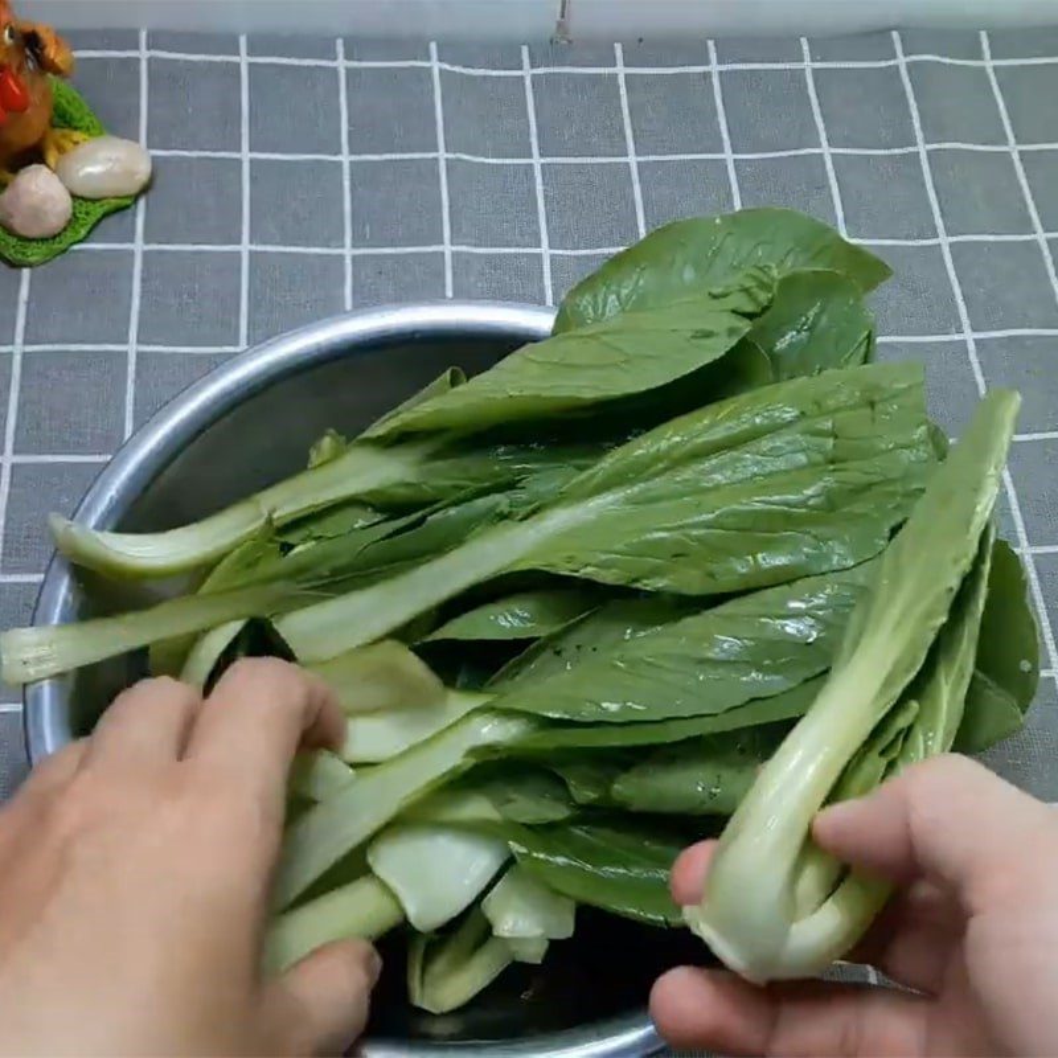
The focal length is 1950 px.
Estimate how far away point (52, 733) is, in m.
0.613
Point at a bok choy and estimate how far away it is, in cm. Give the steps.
Position in the image: (853, 712)
Opposite edges: (738, 970), (1016, 398)
Size in the image = √((1016 - 738)² + (970 - 398)²) = 636 px
True size ≈ 17.6 cm
Depth = focal length × true size / size in the image = 1950 × 17.6 / 636 = 54.0 cm
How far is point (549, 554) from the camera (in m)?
0.614
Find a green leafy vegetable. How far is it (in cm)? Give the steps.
Position in the image: (694, 507)
Opposite edges: (282, 634), (927, 433)
Size in the image = √((927 - 282)² + (634 - 433)²) = 676 px
True size ≈ 21.2 cm
Depth = focal length × true size / size in the image = 1950 × 21.2 / 676 = 61.2 cm
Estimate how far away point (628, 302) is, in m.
0.676
